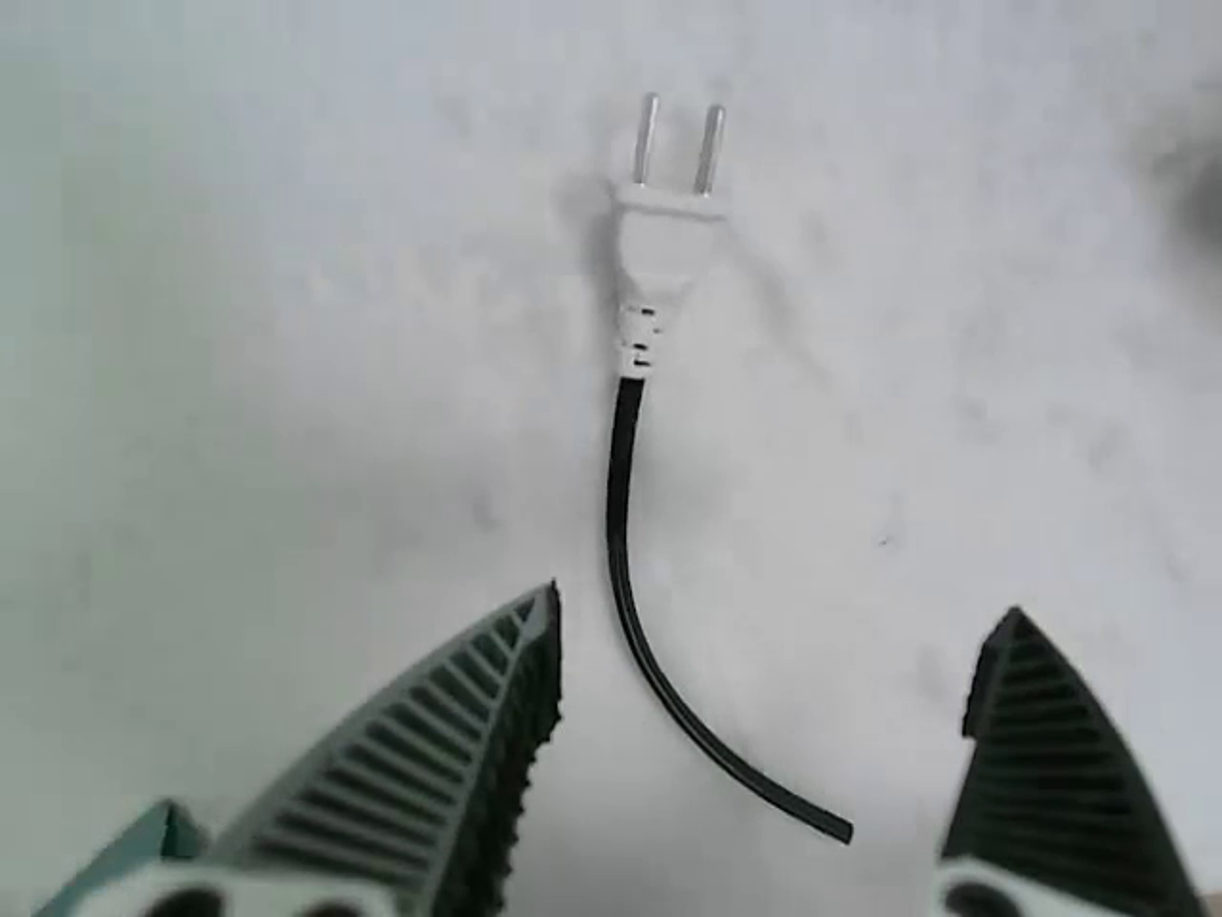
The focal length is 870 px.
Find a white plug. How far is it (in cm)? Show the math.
Pixel: (669, 230)
Endpoints: (617, 236), (716, 236)
Apparent span = 716 - 617 = 99 px
Physical span: about 1.8 cm
Distance from the camera = focal length * physical span / apparent span = 870 * 1.8 / 99 = 15.8 cm
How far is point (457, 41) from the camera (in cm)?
15.7
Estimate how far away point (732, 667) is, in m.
0.18
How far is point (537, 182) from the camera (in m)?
0.16
